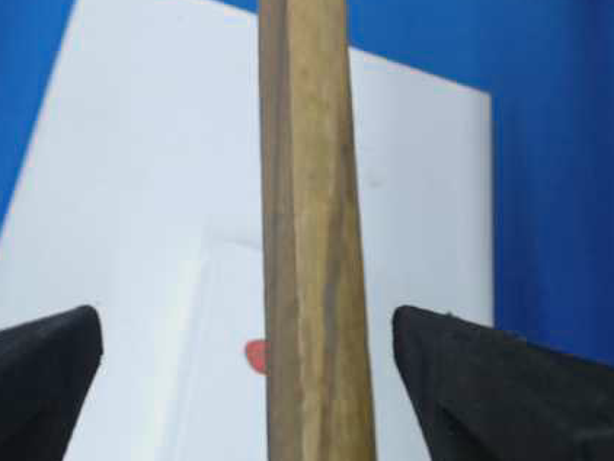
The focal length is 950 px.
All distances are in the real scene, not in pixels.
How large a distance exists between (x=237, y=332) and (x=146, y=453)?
2.31 inches

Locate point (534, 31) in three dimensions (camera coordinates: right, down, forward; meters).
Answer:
(0.128, -0.112, 0.543)

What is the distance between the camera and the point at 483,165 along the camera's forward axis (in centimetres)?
47.0

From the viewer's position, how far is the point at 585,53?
1.794 feet

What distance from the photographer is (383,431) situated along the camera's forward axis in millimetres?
374

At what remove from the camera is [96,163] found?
0.390 metres

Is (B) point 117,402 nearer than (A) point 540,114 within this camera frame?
Yes

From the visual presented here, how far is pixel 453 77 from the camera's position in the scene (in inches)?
19.65

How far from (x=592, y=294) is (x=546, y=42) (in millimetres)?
160

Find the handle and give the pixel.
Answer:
(307,275)

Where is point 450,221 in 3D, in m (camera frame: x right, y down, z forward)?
(0.066, -0.004, 0.442)

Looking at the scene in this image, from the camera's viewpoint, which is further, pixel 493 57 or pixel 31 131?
pixel 493 57

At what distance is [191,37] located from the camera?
0.448 m

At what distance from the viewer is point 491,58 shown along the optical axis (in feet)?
1.700

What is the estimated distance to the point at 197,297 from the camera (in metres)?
0.374

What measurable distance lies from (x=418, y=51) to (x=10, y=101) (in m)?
0.216

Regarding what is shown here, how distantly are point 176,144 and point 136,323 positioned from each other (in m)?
0.088
